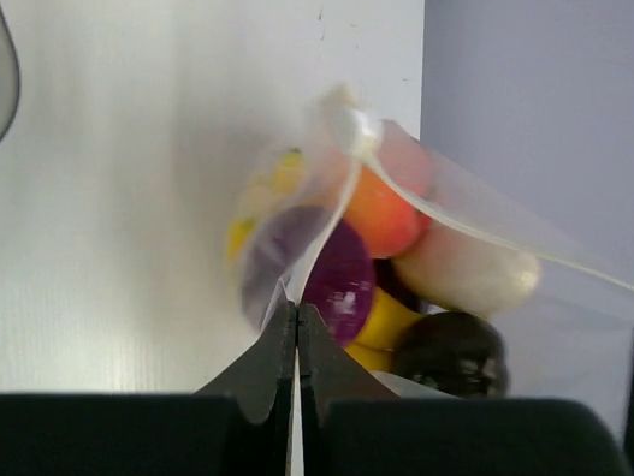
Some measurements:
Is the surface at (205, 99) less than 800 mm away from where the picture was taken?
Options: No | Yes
Yes
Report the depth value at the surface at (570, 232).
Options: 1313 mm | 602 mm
602 mm
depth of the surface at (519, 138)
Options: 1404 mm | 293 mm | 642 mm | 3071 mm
642 mm
